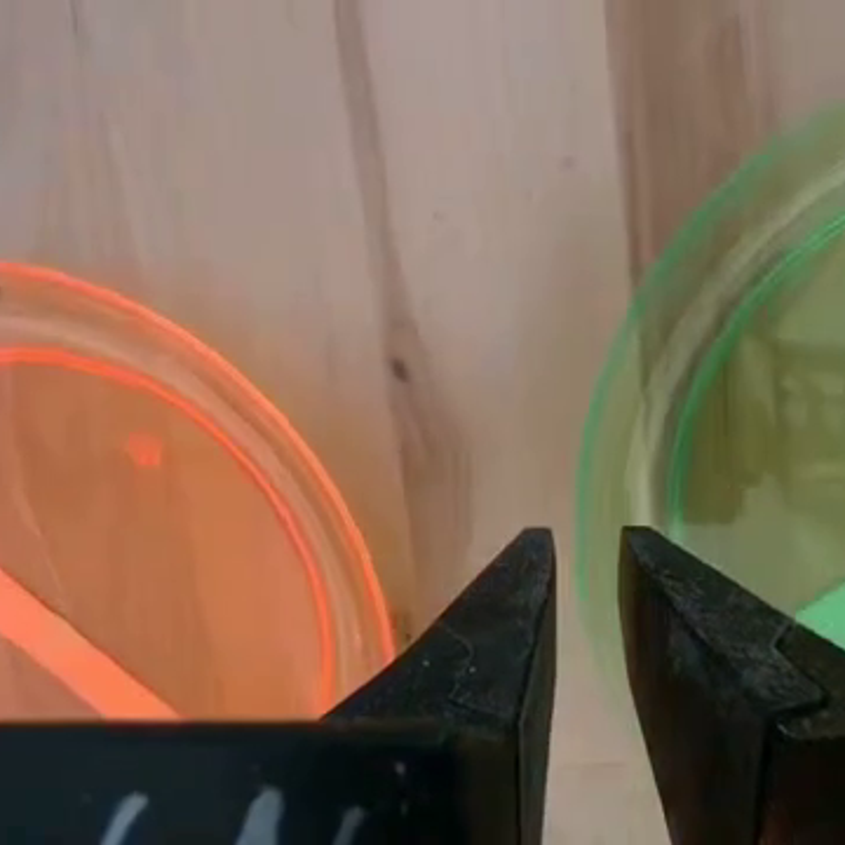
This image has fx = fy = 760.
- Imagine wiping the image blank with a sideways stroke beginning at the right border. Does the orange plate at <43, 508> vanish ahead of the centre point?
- no
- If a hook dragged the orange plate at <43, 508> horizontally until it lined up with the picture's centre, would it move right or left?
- right
